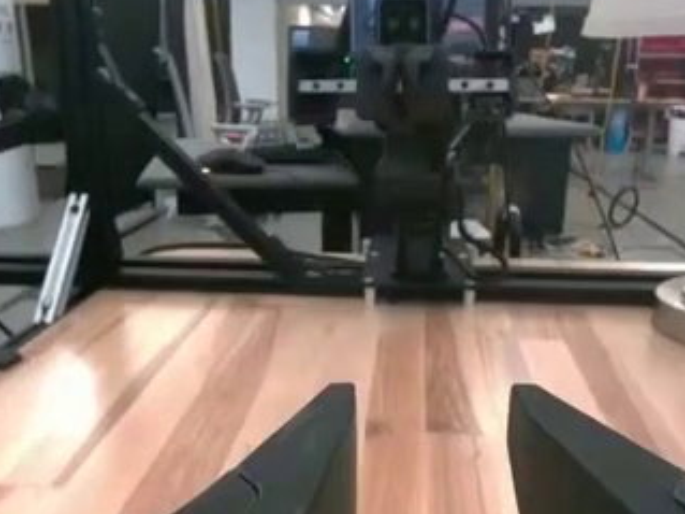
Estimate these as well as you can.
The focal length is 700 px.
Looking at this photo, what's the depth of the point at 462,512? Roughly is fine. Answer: 15in
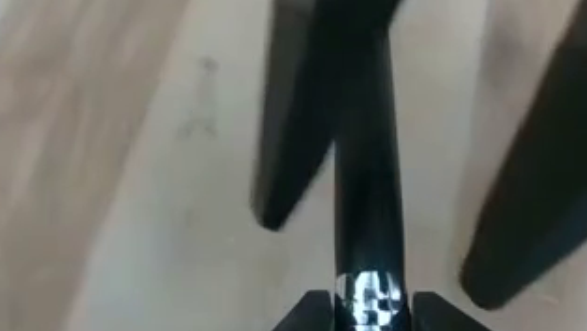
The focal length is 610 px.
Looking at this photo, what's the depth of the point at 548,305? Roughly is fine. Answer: 6in
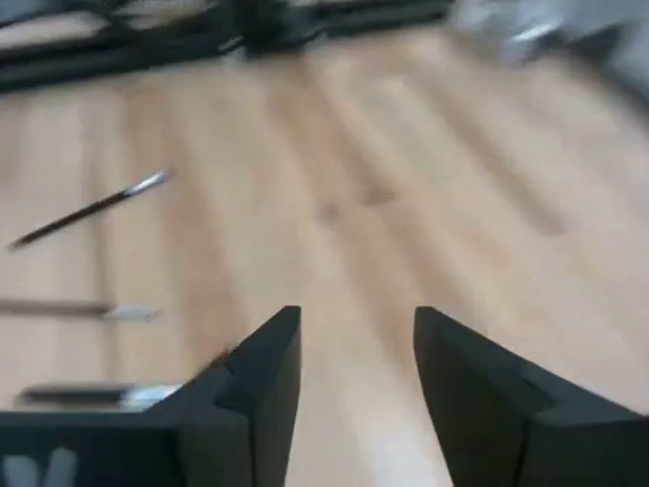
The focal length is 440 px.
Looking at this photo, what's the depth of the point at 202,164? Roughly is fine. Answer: 17in
